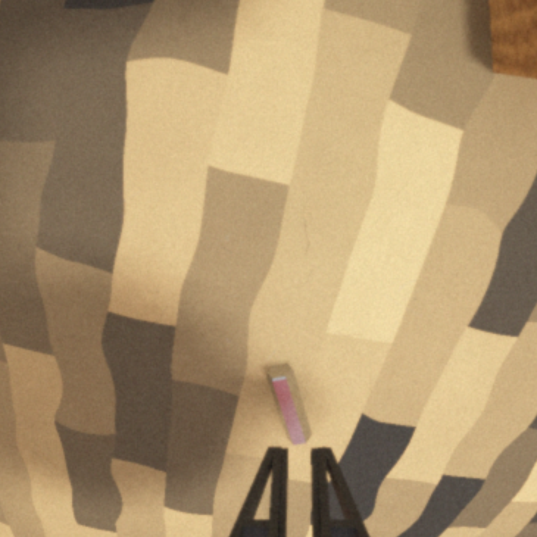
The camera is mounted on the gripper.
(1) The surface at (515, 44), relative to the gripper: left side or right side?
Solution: right
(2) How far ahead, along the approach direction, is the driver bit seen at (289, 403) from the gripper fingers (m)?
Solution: 0.026
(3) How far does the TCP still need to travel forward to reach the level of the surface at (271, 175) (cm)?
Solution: 3.5
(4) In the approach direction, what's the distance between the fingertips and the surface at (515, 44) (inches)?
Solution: 0.8
